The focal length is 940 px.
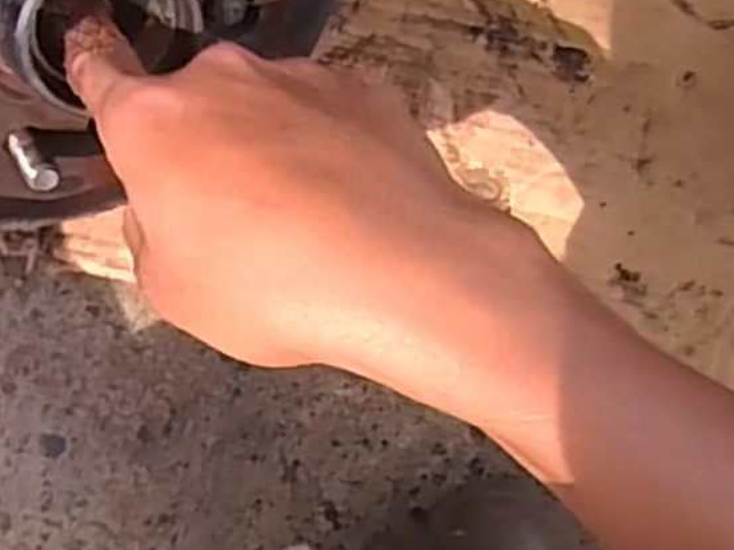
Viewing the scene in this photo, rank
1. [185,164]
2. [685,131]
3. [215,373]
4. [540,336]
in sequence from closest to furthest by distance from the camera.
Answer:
[540,336]
[185,164]
[685,131]
[215,373]

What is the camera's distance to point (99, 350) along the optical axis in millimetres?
484

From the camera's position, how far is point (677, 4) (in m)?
0.427

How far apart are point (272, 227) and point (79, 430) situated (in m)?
0.289

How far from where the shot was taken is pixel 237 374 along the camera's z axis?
481mm

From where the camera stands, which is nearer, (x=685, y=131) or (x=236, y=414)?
(x=685, y=131)

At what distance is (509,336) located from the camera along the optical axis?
0.228 metres

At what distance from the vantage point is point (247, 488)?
1.596 ft

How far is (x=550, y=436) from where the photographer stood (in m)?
0.231

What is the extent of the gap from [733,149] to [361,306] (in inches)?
10.74

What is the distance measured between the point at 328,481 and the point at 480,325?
0.905 ft

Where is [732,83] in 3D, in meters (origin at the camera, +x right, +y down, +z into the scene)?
(0.171, -0.090, 0.426)

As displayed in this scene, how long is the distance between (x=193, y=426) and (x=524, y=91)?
23.3 centimetres

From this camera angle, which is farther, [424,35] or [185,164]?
[424,35]

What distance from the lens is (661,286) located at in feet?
1.459

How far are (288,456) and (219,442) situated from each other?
0.115ft

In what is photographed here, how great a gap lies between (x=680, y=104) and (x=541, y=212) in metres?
0.083

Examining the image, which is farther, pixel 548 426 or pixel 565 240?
pixel 565 240

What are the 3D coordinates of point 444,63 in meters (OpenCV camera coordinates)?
(0.037, -0.102, 0.447)

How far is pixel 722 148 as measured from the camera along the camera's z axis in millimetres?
430

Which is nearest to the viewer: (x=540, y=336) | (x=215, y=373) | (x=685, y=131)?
(x=540, y=336)

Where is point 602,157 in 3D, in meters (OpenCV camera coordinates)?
(0.113, -0.056, 0.440)

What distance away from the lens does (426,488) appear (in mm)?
481
